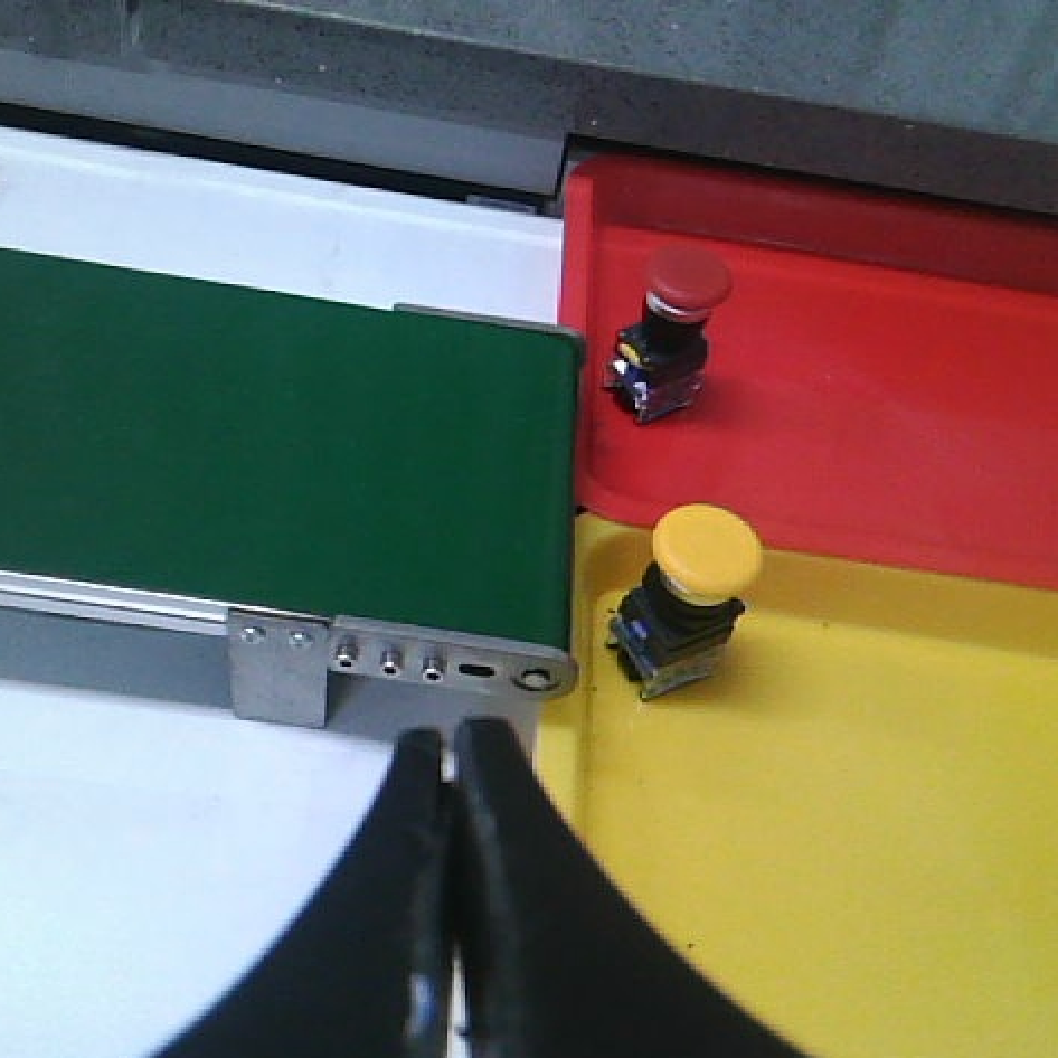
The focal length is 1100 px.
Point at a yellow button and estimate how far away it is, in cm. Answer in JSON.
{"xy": [705, 546], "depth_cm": 37.5}
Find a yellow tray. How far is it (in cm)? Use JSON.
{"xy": [893, 826], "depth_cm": 39.9}
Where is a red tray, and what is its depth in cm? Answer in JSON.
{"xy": [938, 385], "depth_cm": 55.1}
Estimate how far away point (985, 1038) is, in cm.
35.5
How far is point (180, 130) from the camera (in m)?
0.606
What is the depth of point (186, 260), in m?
0.554
